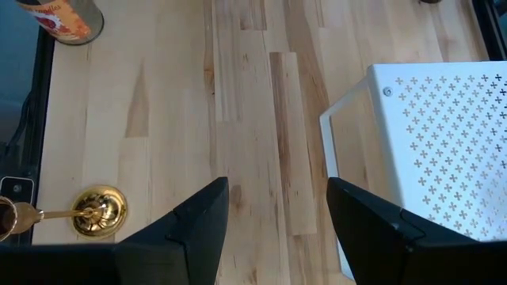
From the fingertips, the distance to the brass cup at x=97, y=214 comes to 30 centimeters.
